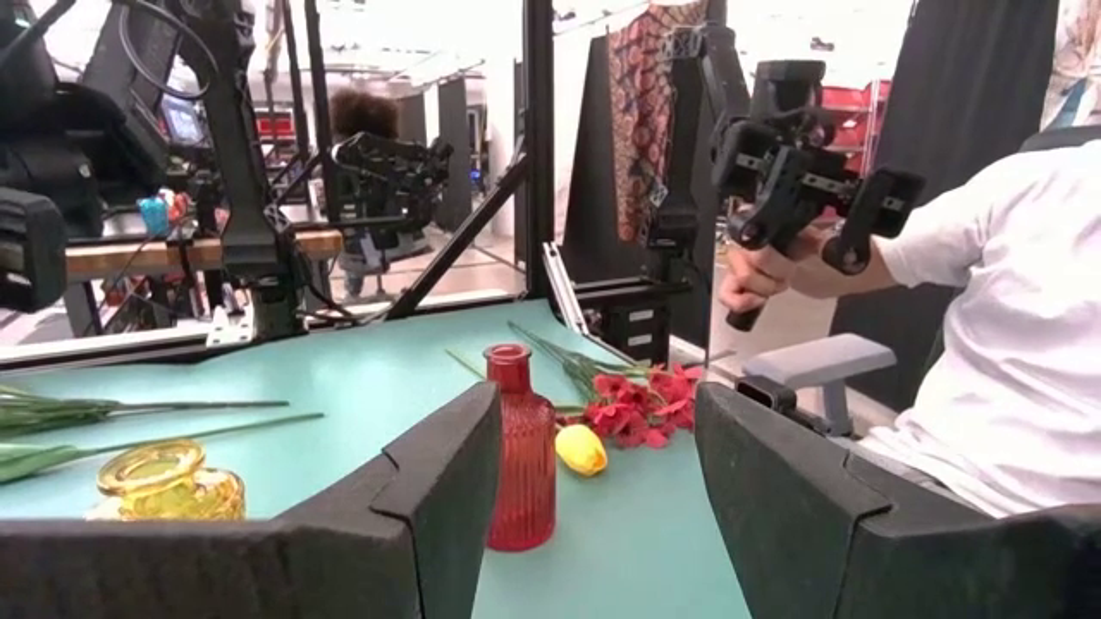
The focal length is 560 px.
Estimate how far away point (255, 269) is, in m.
0.661
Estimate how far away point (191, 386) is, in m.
0.586
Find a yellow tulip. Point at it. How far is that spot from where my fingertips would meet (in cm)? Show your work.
Where the fingertips would meet: at (606, 411), depth: about 11.0 cm
Yellow tulip: at (578, 446), depth: about 43.5 cm
Ahead = object depth - fingertip depth = 43.5 - 11.0 = 32.5 cm
Right of the fingertips: about 0.9 cm
Down from the fingertips: about 8.4 cm
Distance = sqrt(ahead^2 + right^2 + down^2) = sqrt(32.5^2 + 0.9^2 + 8.4^2) = 33.6 cm
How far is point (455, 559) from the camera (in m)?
0.072
